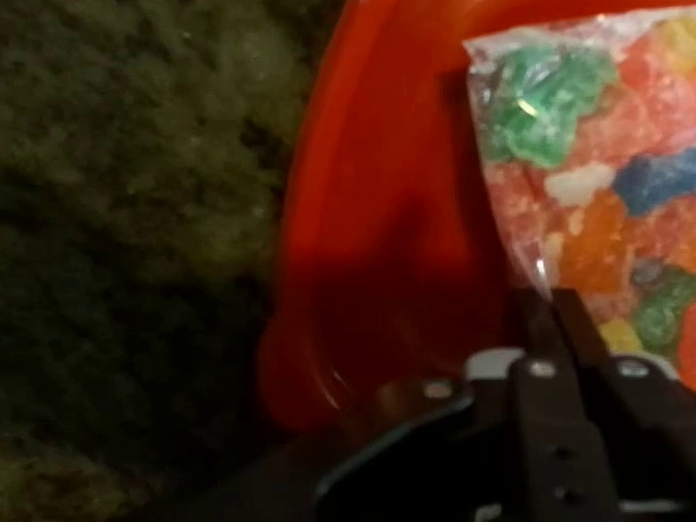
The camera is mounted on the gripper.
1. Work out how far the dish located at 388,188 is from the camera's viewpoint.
Around 174 mm.
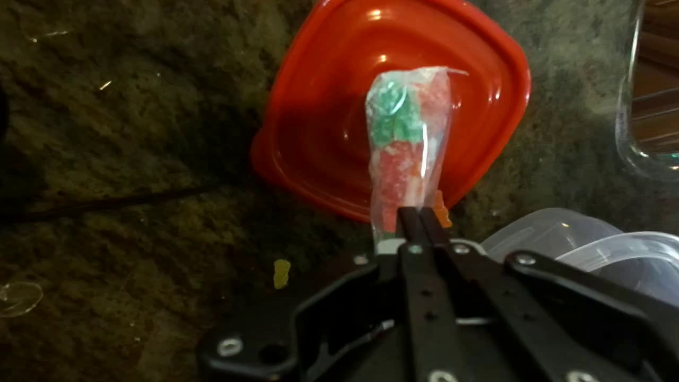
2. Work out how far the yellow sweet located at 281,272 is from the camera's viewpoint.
Around 334 mm.
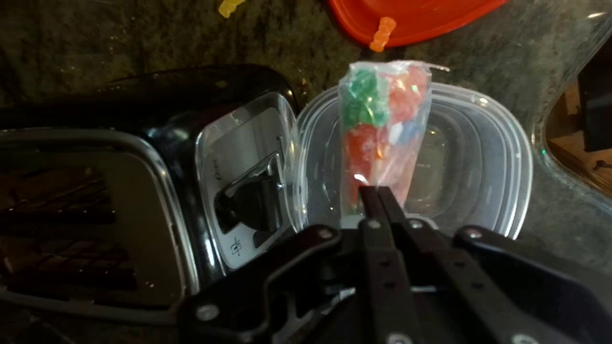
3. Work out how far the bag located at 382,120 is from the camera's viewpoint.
Around 166 mm.
